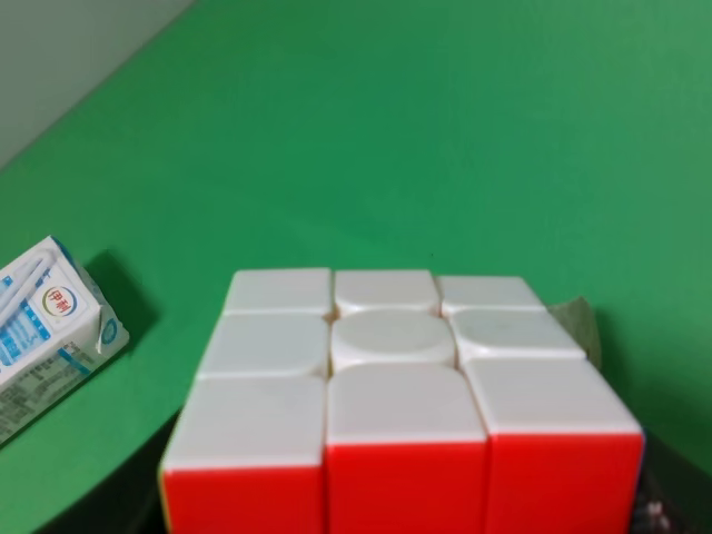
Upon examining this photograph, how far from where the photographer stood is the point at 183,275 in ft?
1.283

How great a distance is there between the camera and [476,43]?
0.432m

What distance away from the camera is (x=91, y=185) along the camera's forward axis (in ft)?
1.431

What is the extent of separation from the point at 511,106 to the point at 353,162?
9.9 centimetres

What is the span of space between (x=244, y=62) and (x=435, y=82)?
13.7 cm

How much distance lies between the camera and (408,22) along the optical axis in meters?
0.455

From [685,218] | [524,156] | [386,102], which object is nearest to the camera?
[685,218]

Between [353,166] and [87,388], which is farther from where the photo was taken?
[353,166]

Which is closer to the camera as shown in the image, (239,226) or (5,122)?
(239,226)

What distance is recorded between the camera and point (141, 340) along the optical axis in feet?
1.228

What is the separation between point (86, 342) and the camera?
13.61 inches

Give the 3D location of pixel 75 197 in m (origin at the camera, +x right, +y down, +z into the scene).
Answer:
(-0.183, -0.047, 0.434)

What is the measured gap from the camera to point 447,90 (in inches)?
16.47

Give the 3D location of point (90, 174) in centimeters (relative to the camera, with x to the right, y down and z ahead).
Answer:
(-17.6, -6.3, 44.1)

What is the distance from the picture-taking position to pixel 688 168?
357 mm

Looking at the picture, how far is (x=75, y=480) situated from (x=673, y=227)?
32.7 centimetres

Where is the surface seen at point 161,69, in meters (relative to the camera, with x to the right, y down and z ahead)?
(-0.140, -0.142, 0.478)

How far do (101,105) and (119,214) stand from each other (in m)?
0.098

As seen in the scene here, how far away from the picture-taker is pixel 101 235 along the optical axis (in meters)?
0.415

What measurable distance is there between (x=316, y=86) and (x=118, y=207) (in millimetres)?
148

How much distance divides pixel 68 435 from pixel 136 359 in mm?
50

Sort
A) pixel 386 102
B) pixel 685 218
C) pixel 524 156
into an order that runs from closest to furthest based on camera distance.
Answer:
pixel 685 218
pixel 524 156
pixel 386 102

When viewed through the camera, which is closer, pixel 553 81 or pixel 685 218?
pixel 685 218
